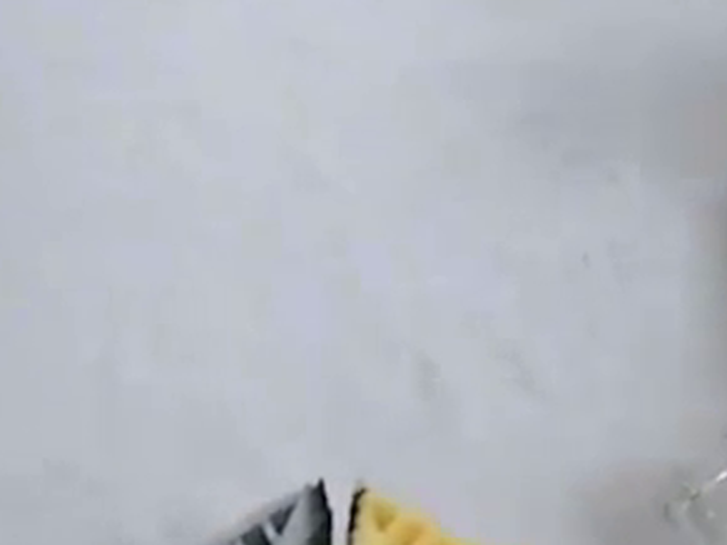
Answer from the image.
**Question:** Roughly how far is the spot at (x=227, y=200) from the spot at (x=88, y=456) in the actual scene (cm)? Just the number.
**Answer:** 7.8

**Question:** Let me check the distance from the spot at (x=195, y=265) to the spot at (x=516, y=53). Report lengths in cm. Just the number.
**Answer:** 10.2

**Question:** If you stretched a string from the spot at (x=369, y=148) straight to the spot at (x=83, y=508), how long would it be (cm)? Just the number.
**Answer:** 11.5

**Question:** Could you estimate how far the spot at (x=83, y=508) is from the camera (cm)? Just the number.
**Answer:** 25.8

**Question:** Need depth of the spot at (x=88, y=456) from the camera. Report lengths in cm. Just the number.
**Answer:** 26.6

